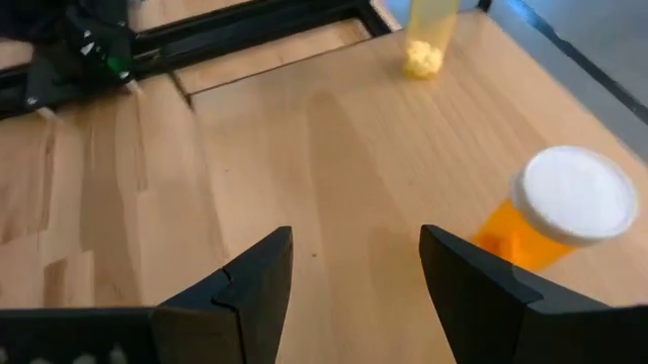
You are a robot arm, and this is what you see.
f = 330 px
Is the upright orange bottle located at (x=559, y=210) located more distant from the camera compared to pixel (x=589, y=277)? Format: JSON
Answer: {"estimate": false}
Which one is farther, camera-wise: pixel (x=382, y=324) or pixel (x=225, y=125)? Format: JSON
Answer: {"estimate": "pixel (x=225, y=125)"}
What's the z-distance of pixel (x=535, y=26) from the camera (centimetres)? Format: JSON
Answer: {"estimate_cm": 165.6}
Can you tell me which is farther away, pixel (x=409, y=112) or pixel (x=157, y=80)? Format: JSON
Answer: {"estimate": "pixel (x=157, y=80)"}
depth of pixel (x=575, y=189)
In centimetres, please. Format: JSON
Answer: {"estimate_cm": 8.4}
